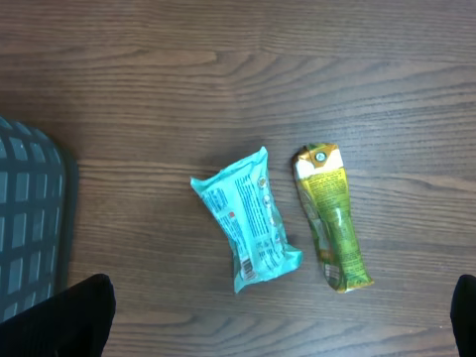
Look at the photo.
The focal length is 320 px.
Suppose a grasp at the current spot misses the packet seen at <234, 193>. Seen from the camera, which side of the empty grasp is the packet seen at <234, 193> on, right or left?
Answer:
Left
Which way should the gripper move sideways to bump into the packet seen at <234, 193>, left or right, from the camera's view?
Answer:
Left
